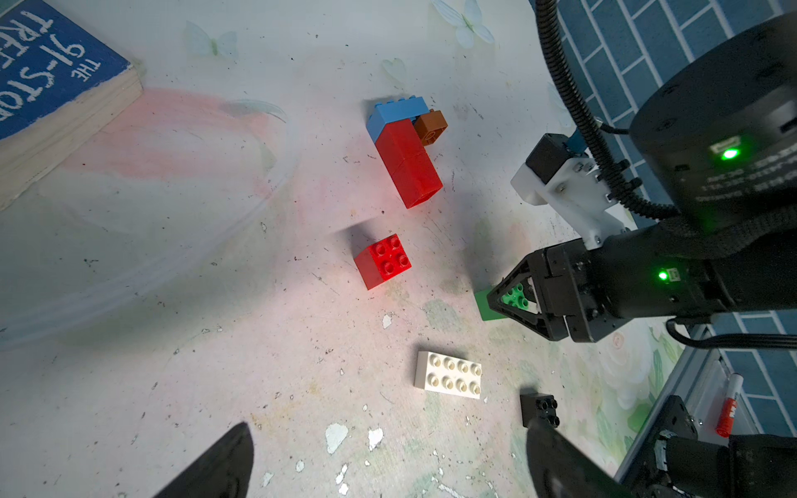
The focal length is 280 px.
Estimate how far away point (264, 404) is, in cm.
21.2
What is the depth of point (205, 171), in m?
0.229
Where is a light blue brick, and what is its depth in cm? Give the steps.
Pixel: (391, 111)
Edge pixels: (366, 128), (421, 97)
Size in the image = sqrt((421 - 366)**2 + (128 - 97)**2) = 63 px
Real size ~ 6.8 cm
Distance = focal length * real size / size in the image = 280 * 6.8 / 63 = 30.2 cm
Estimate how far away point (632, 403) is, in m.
0.402
